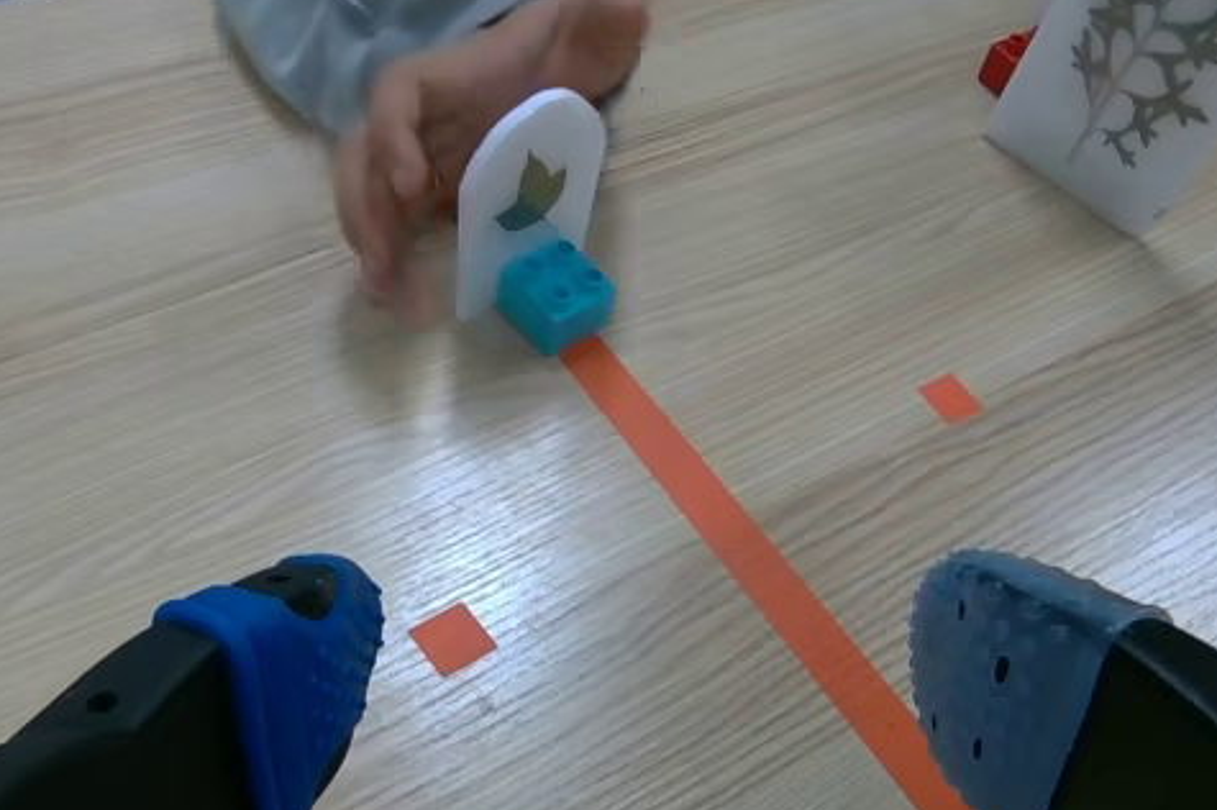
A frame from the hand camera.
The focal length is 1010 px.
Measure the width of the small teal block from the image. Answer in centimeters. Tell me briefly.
Probably around 3.8cm.
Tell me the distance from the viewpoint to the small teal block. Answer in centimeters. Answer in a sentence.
The depth is 36.2cm.
